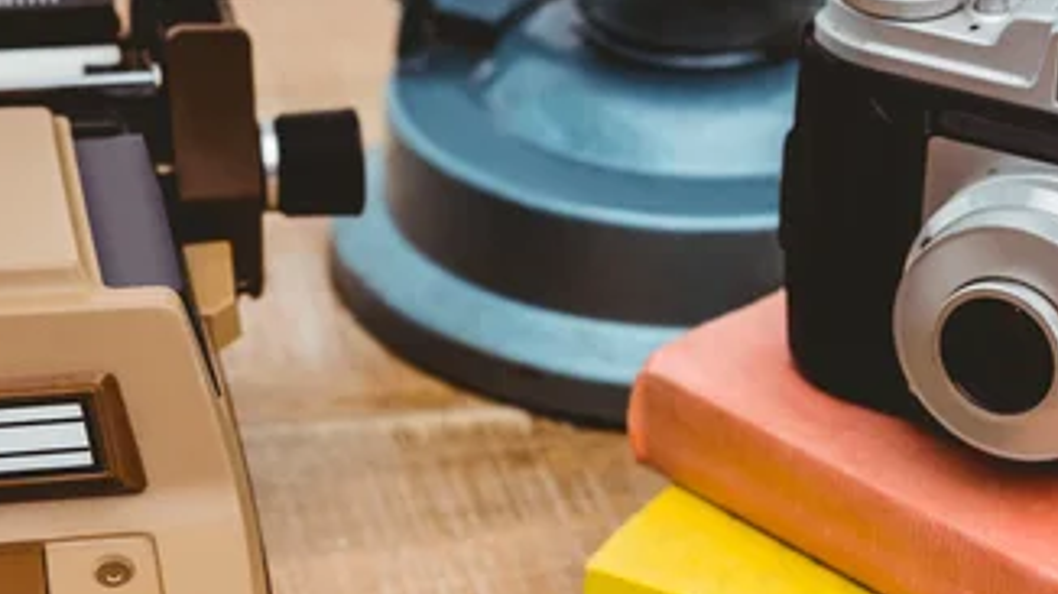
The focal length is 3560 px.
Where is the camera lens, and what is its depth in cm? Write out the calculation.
Pixel: (997, 355)
Edges: (952, 309), (1040, 400)
Span in pixels = √((1040 - 952)² + (400 - 309)²) = 127 px
True span ≈ 2.6 cm
Distance = focal length × true span / span in pixels = 3560 × 2.6 / 127 = 72.9 cm
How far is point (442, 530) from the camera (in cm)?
85.1
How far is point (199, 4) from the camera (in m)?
0.814
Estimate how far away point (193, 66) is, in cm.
76.8
